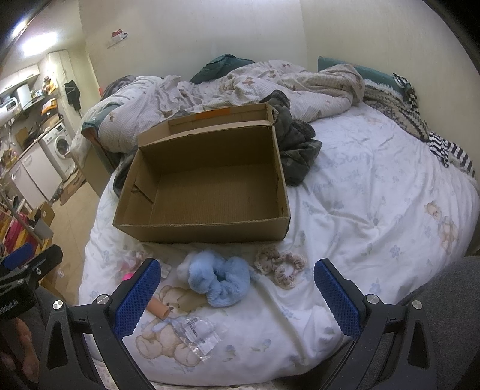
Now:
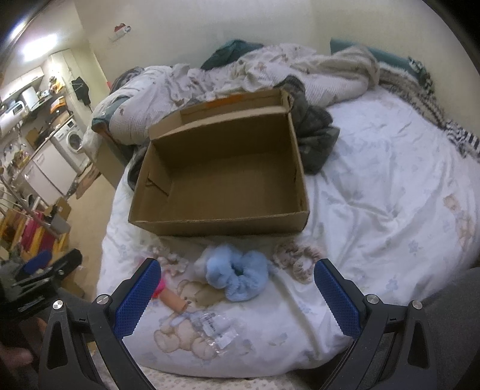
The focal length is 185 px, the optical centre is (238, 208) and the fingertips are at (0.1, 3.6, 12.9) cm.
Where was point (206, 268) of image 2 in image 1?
[189, 272]
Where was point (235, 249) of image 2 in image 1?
[217, 255]
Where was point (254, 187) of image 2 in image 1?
[237, 196]
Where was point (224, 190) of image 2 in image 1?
[208, 198]
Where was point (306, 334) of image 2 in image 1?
[290, 339]
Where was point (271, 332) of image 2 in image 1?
[255, 338]
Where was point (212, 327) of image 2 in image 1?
[195, 332]
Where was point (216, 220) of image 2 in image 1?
[200, 225]
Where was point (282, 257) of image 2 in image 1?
[264, 263]
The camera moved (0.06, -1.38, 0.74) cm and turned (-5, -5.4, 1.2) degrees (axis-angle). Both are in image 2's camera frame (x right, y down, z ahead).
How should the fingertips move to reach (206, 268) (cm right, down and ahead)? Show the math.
In image 1: (189, 272)
Lens distortion: too large to triangulate
Depth ~ 23.9 cm
Right of the camera ~ -4.3 cm
Down from the camera ~ 8.2 cm
Offset = (right, down, depth) - fingertips = (-4.3, 8.2, 23.9) - (0.1, 3.6, 12.9) = (-4.4, 4.6, 11.0) cm
Between the fingers? no
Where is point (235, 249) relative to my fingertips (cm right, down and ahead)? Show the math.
In image 1: (217, 255)
Lens distortion: too large to triangulate
Depth ~ 27.5 cm
Right of the camera = (x - centre x) * depth / focal length = (235 - 238) * 27.5 / 185 = -0.4 cm
Down from the camera = (y - centre y) * depth / focal length = (249 - 208) * 27.5 / 185 = 6.1 cm
Offset = (right, down, depth) - fingertips = (-0.4, 6.1, 27.5) - (0.1, 3.6, 12.9) = (-0.5, 2.5, 14.6) cm
Between the fingers? no
